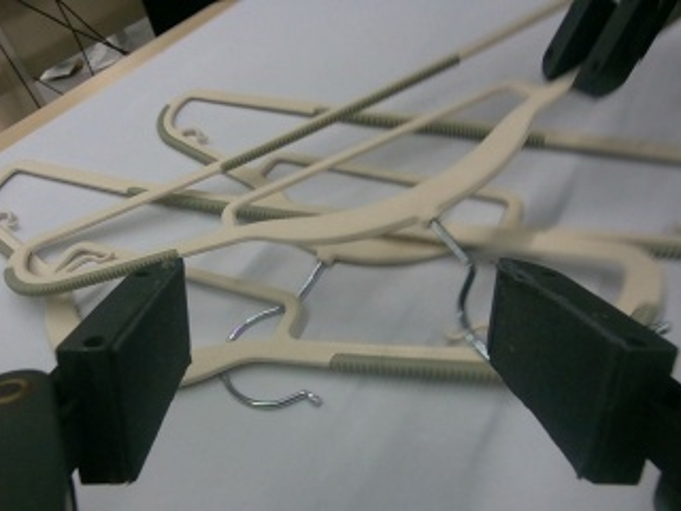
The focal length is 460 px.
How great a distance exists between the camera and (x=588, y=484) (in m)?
0.154

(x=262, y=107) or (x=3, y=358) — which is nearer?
(x=3, y=358)

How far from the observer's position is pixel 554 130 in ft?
0.918

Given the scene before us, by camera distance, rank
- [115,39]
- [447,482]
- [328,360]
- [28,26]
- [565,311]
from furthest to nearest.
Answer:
[115,39] > [28,26] > [328,360] > [447,482] > [565,311]

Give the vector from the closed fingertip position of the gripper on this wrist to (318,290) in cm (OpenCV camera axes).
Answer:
(-1.1, 0.9, 10.8)

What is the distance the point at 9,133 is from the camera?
440 mm

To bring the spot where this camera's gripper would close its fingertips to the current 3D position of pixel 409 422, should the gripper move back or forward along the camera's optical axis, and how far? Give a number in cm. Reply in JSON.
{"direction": "forward", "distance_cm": 5.9}

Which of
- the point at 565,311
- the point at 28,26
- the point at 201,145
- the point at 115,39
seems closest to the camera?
the point at 565,311

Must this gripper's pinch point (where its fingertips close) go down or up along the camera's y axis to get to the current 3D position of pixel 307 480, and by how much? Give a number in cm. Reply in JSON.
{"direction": "down", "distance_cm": 7.2}

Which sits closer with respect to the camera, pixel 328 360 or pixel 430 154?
pixel 328 360

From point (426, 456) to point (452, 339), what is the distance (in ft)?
0.164

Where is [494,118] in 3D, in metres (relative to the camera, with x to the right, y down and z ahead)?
(0.097, -0.087, 0.301)

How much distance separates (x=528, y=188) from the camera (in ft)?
0.828

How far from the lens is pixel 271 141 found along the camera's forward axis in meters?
0.309

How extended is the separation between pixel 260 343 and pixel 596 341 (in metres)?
0.149

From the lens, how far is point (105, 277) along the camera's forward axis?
23.4 centimetres

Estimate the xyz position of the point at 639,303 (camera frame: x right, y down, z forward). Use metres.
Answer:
(0.112, 0.018, 0.183)

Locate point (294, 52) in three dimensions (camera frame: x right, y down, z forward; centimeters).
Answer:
(-4.2, -18.5, 41.7)

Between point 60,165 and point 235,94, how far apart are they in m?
0.147

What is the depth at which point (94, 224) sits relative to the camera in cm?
27.9

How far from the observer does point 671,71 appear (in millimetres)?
310

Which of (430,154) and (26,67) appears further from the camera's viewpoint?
(26,67)

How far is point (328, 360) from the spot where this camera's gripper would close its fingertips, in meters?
0.087

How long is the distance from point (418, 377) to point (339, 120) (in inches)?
7.87

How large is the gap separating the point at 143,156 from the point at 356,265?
7.75 inches

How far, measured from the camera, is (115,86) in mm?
426

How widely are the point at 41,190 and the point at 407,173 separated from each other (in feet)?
0.849
